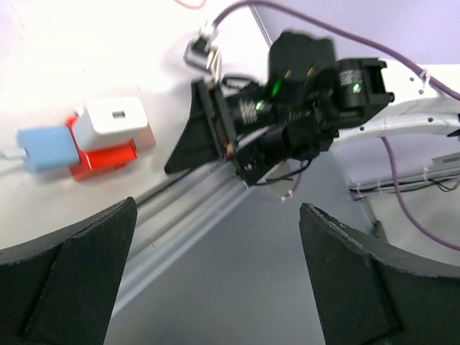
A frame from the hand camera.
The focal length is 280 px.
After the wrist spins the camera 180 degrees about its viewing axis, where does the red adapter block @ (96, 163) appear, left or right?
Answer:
Right
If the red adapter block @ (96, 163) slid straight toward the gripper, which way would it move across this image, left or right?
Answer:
Right
